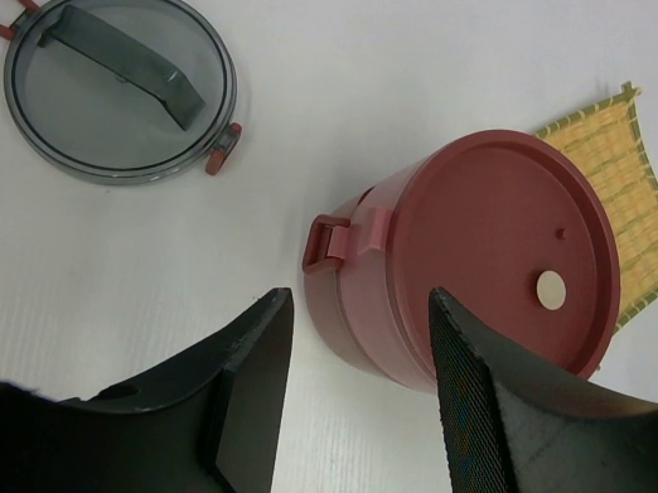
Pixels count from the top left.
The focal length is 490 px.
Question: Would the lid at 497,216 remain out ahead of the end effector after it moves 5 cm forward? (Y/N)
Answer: Y

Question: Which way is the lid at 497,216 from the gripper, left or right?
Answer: Right

